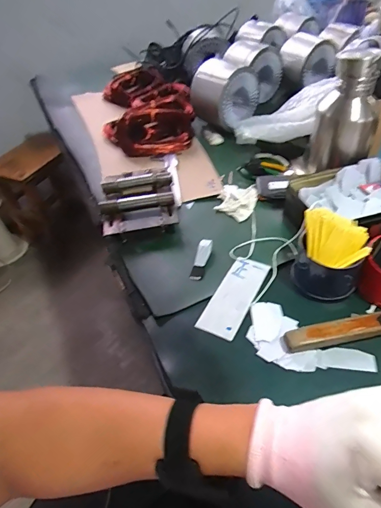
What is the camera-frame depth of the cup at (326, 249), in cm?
54.8
